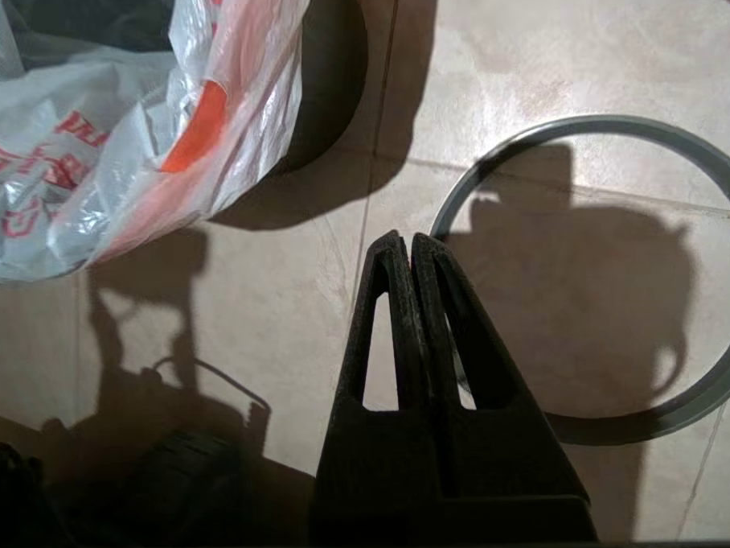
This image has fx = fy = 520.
For point x=105, y=484 versus point x=678, y=484, closer to the camera is point x=678, y=484.
The camera is separated from point x=210, y=484 by 461 millimeters.
The camera is separated from point x=309, y=136 by 405 millimeters.
Point x=650, y=154 lies at roughly 372 millimeters from the camera.
From where the picture was taken, point x=342, y=15 is about 388 millimeters away.
From the look of it, point x=703, y=252 is 375 millimeters from the camera.
From point x=105, y=484 to point x=678, y=484 it is 592 millimeters.
